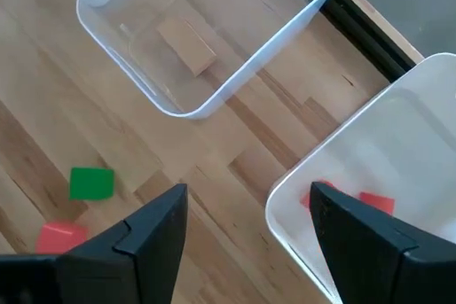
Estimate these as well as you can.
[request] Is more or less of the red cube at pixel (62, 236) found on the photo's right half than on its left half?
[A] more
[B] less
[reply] [B] less
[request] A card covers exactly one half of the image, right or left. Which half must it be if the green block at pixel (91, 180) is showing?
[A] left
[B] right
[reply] [B] right
